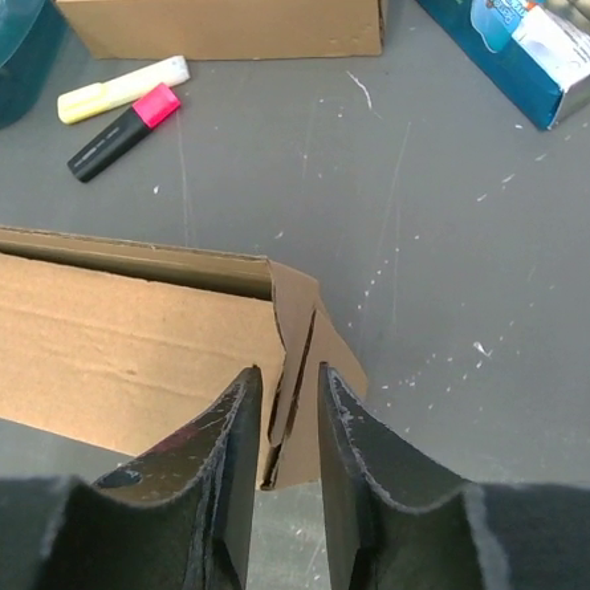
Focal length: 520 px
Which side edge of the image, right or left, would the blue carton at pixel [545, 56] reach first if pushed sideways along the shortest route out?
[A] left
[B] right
B
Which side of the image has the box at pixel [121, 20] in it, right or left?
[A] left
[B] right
A
